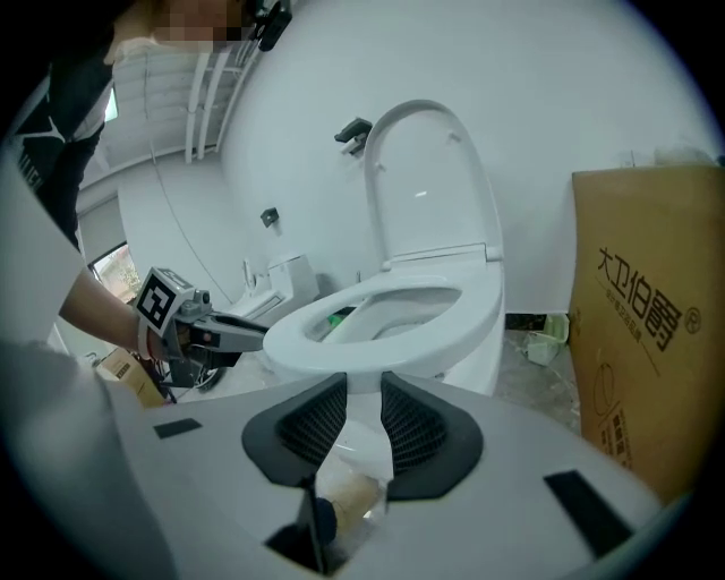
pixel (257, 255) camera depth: 208.4cm
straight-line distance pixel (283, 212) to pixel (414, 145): 125.1cm
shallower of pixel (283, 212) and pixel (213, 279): pixel (283, 212)
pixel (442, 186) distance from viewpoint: 43.2cm
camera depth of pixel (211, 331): 17.0cm
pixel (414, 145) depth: 43.2cm
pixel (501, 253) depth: 35.7cm
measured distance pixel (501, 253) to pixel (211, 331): 58.3cm
